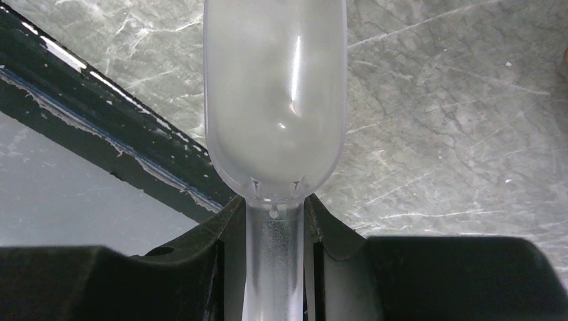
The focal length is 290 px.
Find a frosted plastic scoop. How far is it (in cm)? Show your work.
Position in the image: (274, 41)
Edge pixels: (213, 160), (337, 160)
Apparent size = 337 - 213 = 124 px
Physical size: about 5.2 cm
Depth = focal length * physical size / apparent size = 290 * 5.2 / 124 = 12.2 cm
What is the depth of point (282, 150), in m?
0.119
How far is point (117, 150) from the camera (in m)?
0.304
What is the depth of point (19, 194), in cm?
39.1
